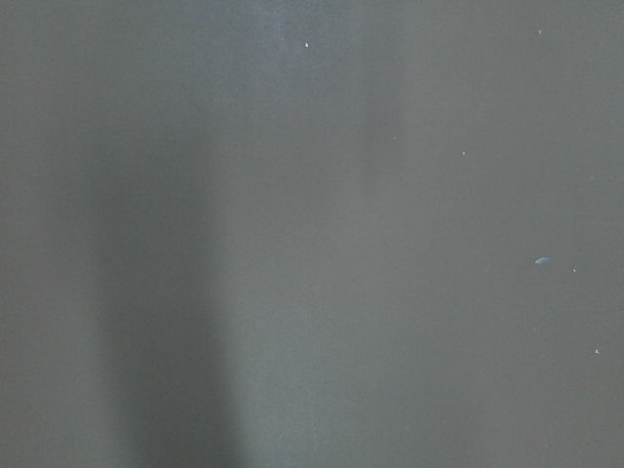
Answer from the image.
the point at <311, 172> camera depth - 0.387 meters
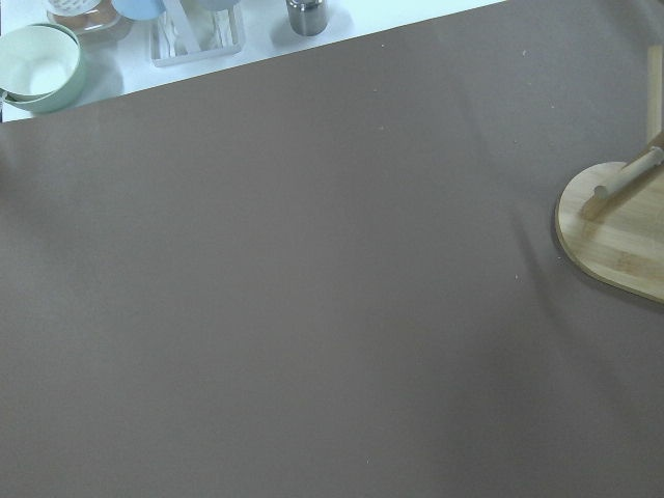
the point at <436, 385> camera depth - 0.447 meters
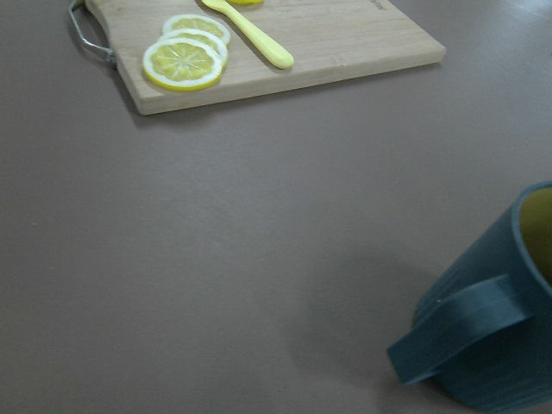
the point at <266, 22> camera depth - 0.385 meters
